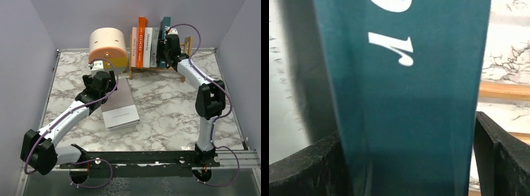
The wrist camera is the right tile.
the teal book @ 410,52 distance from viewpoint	79 millimetres.
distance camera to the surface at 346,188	105 millimetres.
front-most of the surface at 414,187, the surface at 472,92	The surface at 472,92.
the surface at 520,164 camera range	77 millimetres.
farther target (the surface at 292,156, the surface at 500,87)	The surface at 500,87.
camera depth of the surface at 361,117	91 millimetres.
